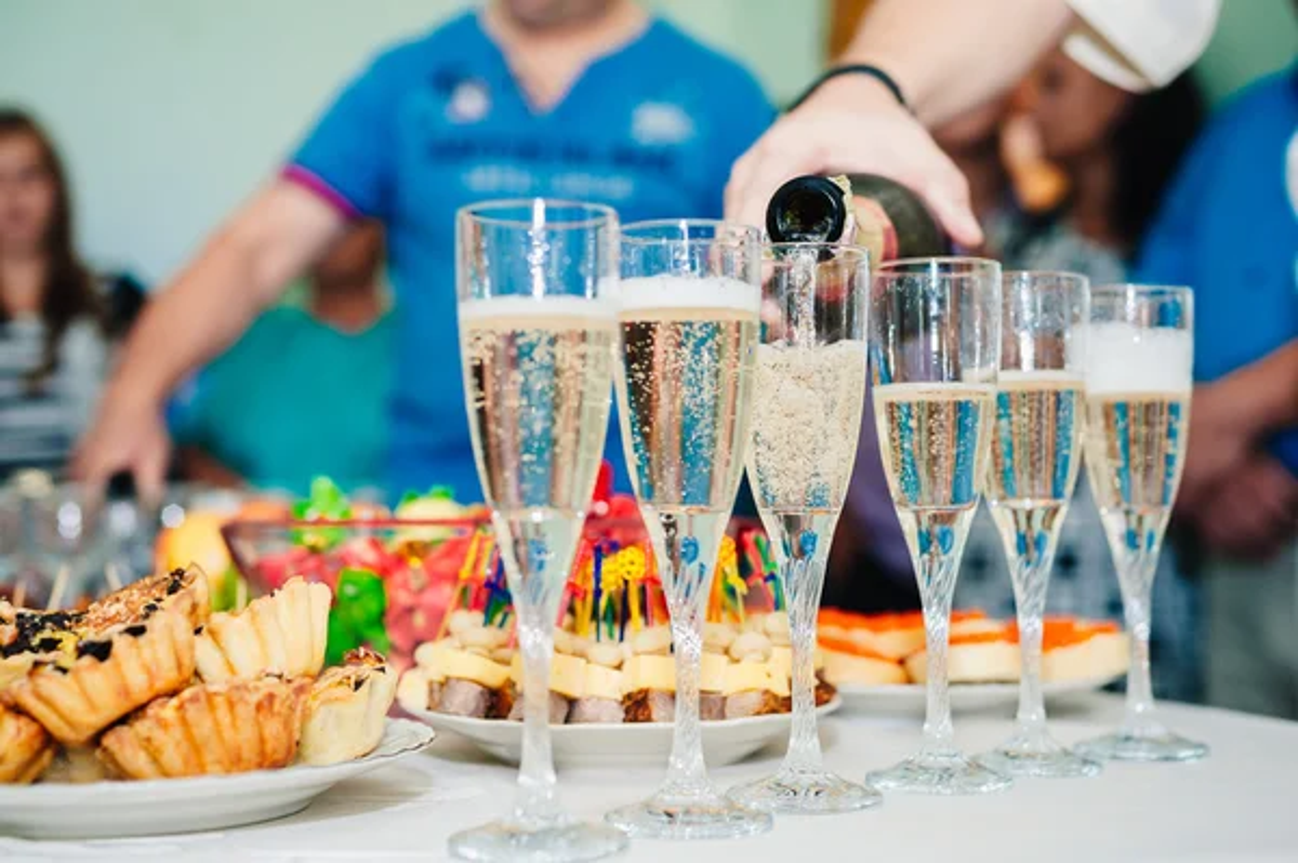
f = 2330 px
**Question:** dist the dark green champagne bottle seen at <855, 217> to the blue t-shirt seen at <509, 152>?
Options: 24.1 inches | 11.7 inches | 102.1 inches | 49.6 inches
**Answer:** 49.6 inches

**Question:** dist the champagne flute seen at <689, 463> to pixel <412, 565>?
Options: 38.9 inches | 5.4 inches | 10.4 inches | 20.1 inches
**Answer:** 10.4 inches

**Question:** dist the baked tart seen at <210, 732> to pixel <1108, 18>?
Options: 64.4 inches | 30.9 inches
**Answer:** 30.9 inches

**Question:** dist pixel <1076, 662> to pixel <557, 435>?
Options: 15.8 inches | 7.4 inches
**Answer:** 15.8 inches

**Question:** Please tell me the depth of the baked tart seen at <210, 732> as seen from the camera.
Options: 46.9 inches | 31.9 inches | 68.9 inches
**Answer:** 31.9 inches

